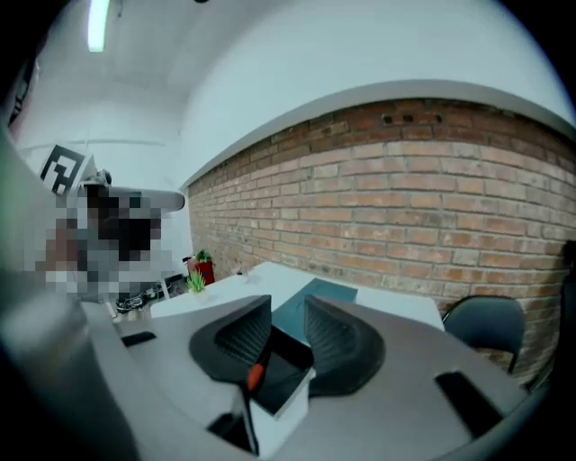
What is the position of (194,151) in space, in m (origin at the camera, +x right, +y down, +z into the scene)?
(-0.880, -0.721, 1.031)

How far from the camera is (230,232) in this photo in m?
0.997

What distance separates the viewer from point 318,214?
55.7 centimetres

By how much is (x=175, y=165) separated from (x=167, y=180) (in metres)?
0.258

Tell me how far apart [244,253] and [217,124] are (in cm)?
92.4

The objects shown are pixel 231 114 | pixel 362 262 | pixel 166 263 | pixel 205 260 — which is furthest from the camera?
pixel 166 263

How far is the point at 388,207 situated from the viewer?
39.7 cm

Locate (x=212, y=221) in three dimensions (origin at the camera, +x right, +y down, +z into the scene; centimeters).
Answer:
(-71.4, -6.9, 118.8)

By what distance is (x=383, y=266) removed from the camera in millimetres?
420

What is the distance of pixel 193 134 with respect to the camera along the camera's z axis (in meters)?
1.058

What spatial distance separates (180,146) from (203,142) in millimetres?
1102

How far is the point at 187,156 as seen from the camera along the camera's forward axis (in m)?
1.190

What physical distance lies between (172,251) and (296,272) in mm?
2002

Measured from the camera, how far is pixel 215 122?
0.752 metres

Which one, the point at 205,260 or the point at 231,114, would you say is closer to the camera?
the point at 231,114

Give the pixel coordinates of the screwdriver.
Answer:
[256, 375]

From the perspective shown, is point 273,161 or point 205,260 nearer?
point 273,161

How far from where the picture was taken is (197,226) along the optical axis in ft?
4.922
